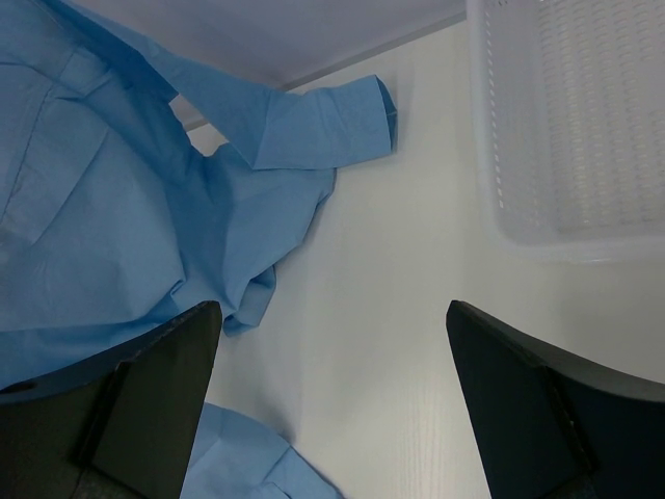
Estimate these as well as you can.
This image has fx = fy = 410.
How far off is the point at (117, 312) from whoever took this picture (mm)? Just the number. 439
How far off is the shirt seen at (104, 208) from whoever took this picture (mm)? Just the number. 425
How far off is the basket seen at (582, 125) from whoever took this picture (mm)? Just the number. 392
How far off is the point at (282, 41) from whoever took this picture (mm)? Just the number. 592
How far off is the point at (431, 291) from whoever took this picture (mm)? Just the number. 445
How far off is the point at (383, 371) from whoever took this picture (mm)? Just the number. 456
